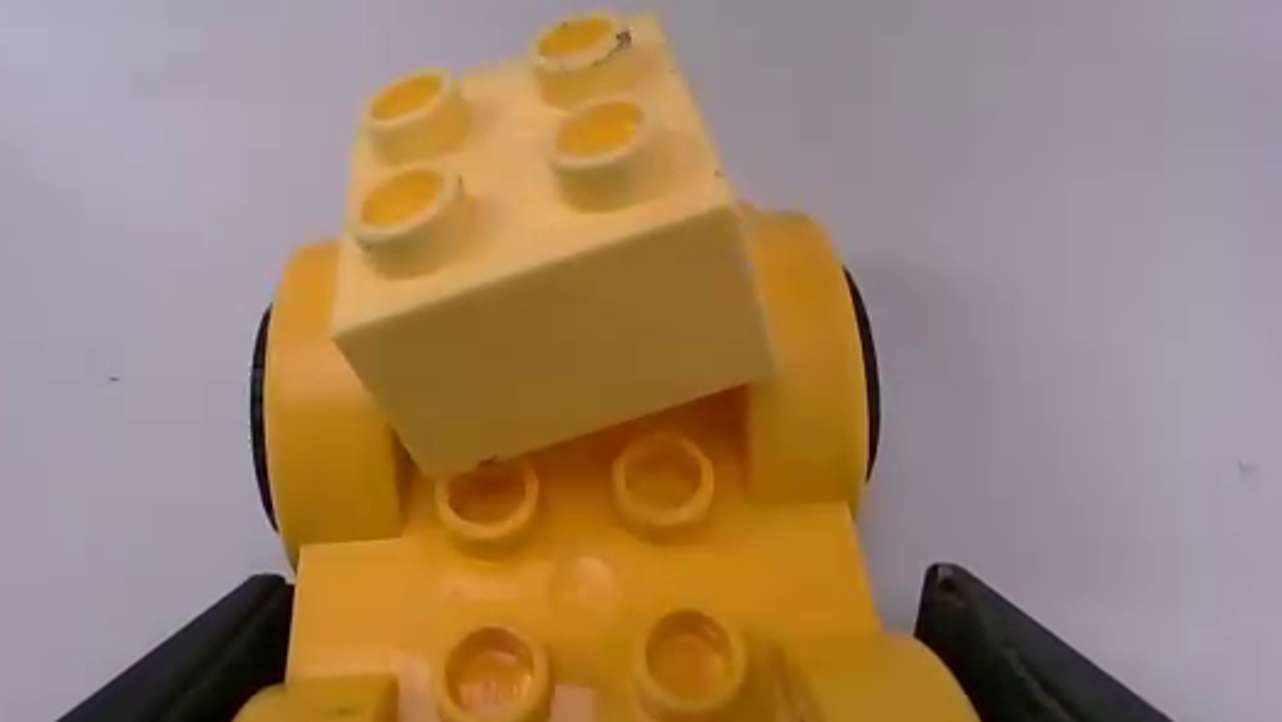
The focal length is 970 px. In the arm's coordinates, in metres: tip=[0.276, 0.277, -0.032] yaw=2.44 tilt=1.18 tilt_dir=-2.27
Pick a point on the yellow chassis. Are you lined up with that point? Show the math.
Yellow chassis: pixel (580, 595)
Spot straight below the gripper: (606, 627)
Error right in the image ≈ -0.002 m
Error up in the image ≈ -0.003 m
Image right, in the arm's axes = (cos(yaw), sin(yaw)) = (cos(2.44), sin(2.44)) = (-0.764, 0.645)
Image up, in the arm's axes = (-sin(yaw), cos(yaw)) = (-0.645, -0.764)
Move = error right · image right + error up · image up = -0.002 · (-0.764, 0.645) + (-0.003) · (-0.645, -0.764) = (0.003, 0.001) m
New position = tip + move = (0.276, 0.277) + (0.003, 0.001) = (0.279, 0.278) m
Distance to move = √(0.003² + 0.001²) = 0.003 m
Lined up (within 0.02 m)? 0.003 < 0.02, so yes
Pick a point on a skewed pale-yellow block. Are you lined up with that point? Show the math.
Skewed pale-yellow block: pixel (561, 313)
Spot straight below the gripper: (606, 627)
Error right in the image ≈ -0.003 m
Error up in the image ≈ 0.011 m
Image right, in the arm's axes = (cos(yaw), sin(yaw)) = (cos(2.44), sin(2.44)) = (-0.764, 0.645)
Image up, in the arm's axes = (-sin(yaw), cos(yaw)) = (-0.645, -0.764)
Move = error right · image right + error up · image up = -0.003 · (-0.764, 0.645) + 0.011 · (-0.645, -0.764) = (-0.005, -0.010) m
New position = tip + move = (0.276, 0.277) + (-0.005, -0.010) = (0.271, 0.267) m
Distance to move = √((-0.005)² + (-0.010)²) = 0.011 m
Lined up (within 0.02 m)? 0.011 < 0.02, so yes
